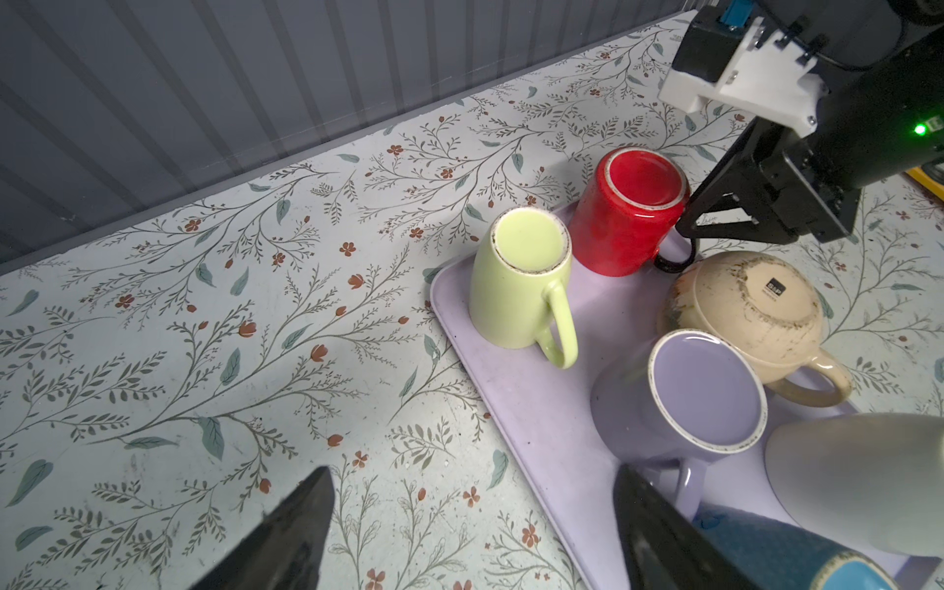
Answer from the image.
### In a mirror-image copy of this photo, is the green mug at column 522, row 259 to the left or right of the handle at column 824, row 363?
right

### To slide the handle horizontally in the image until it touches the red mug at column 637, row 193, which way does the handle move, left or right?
left

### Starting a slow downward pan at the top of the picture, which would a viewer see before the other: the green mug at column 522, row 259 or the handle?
the green mug

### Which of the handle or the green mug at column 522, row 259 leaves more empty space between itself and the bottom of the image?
the green mug

